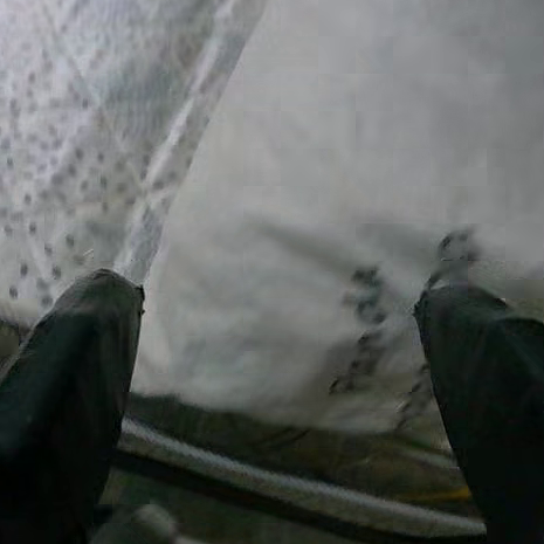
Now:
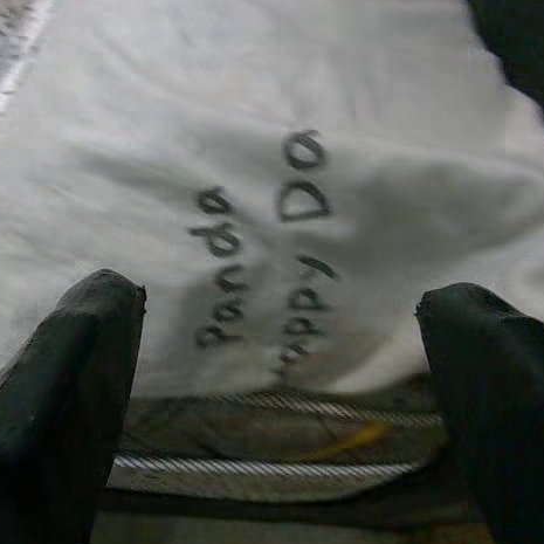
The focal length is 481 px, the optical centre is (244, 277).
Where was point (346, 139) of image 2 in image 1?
[498, 239]
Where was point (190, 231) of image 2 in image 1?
[342, 298]
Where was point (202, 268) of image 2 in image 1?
[348, 330]
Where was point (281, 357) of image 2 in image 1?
[403, 410]
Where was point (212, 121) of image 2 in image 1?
[374, 207]
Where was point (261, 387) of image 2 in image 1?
[379, 432]
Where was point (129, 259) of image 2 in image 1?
[285, 313]
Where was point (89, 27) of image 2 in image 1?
[270, 104]
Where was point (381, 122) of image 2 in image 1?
[534, 218]
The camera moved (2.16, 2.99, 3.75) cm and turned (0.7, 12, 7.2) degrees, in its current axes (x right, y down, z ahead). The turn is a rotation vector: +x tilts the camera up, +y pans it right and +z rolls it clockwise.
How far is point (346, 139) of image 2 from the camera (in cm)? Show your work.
Match in image 1: (498, 239)
Lens distortion: small
With the camera's turn undone = (498, 239) rotated by (-0.7, -12, -7.2) degrees = (375, 225)
Parallax in y = 225 - 139 = 86 px
Pixels from centre = 225 - 277 = -52 px
Depth = (focal length * move down - pixels from centre * move ahead) / parallax = (481 * 2.99 - (-52) * 3.75) / 86 = (1438.19 - (-195)) / 86 = 1633.19 / 86 = 19.0 cm
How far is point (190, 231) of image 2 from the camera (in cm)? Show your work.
Match in image 1: (342, 298)
Lens distortion: small
With the camera's turn undone = (342, 298) rotated by (-0.7, -12, -7.2) degrees = (242, 297)
Parallax in y = 297 - 231 = 66 px
Pixels from centre = 297 - 277 = 20 px
Depth = (focal length * move down - pixels from centre * move ahead) / parallax = (481 * 2.99 - 20 * 3.75) / 66 = (1438.19 - 75) / 66 = 1363.19 / 66 = 20.7 cm
